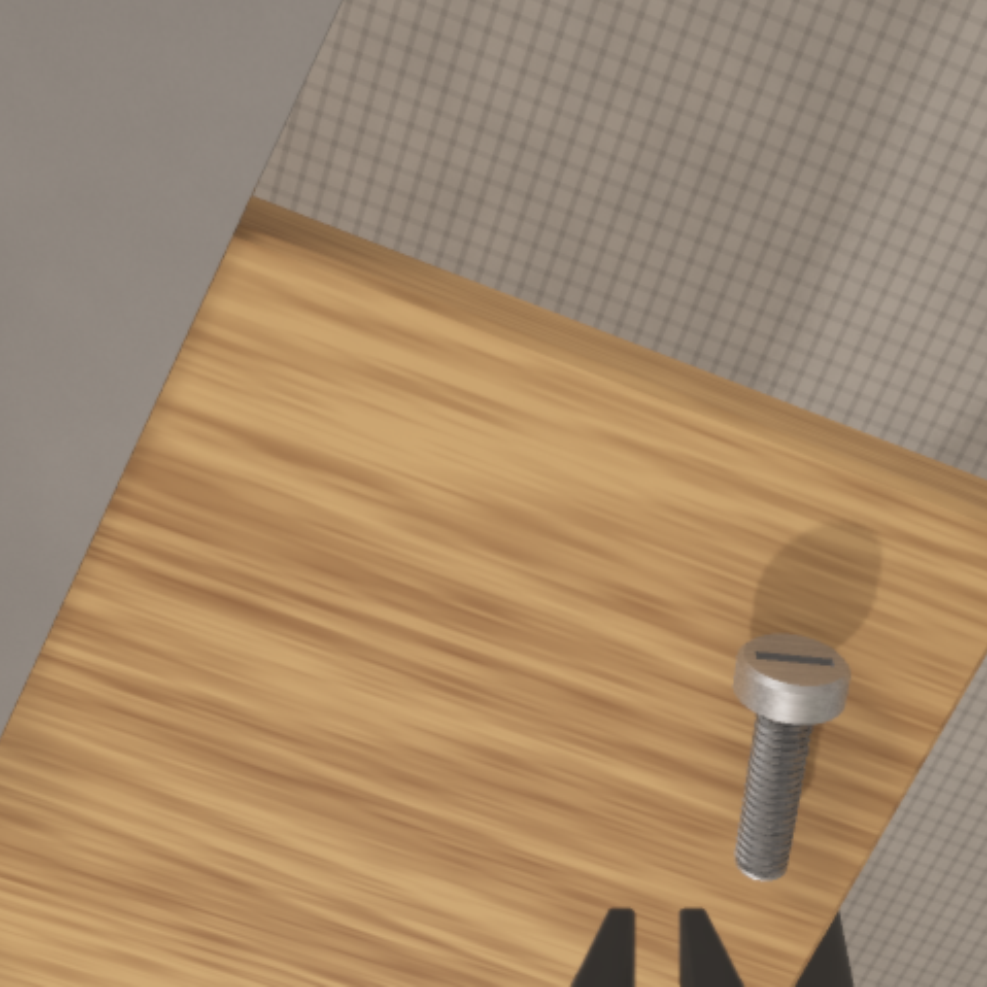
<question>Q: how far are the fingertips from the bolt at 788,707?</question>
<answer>around 0.069 m</answer>
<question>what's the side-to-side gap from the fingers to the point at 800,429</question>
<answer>right: 0.029 m</answer>
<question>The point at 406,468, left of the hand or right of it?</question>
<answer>left</answer>
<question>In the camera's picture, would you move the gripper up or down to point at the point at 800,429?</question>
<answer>up</answer>
